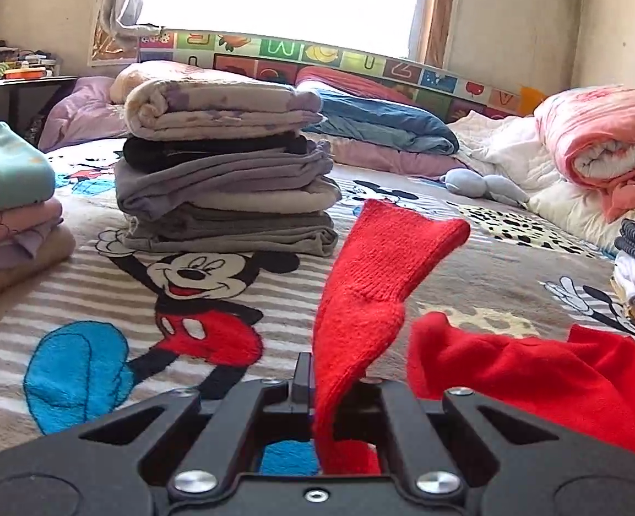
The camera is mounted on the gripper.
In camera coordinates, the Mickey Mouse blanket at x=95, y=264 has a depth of 0.381 metres.
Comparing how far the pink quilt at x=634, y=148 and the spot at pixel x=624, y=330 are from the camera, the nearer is the spot at pixel x=624, y=330.
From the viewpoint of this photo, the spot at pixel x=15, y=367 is 0.219 metres away.
